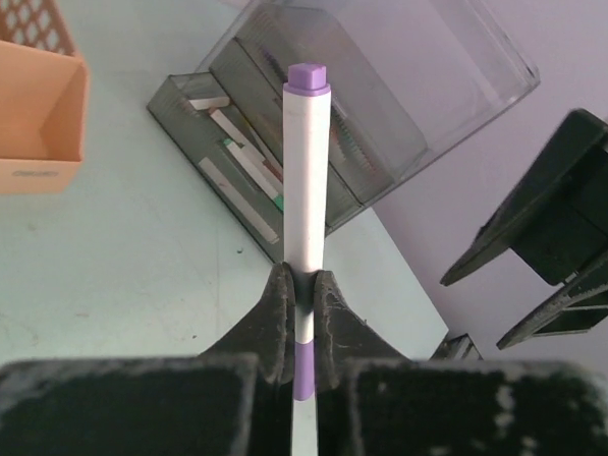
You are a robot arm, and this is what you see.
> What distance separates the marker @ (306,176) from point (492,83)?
Roughly 15.1 in.
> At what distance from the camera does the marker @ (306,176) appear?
The marker @ (306,176) sits about 4.9 in away.
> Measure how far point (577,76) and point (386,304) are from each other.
Roughly 17.4 in.
